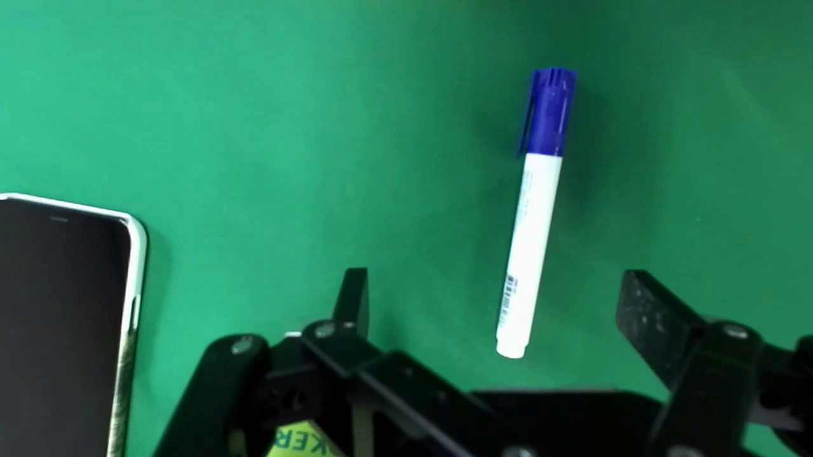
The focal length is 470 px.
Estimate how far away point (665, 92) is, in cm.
21.1
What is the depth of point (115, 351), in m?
0.224
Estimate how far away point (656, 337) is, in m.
0.136
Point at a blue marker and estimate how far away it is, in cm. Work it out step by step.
Pixel: (554, 80)
Edge pixels: (506, 356), (555, 68)
Size in the image = sqrt((555 - 506)^2 + (356 - 68)^2) = 292 px
True size ≈ 13.2 cm
Distance = focal length * true size / size in the image = 470 * 13.2 / 292 = 21.2 cm
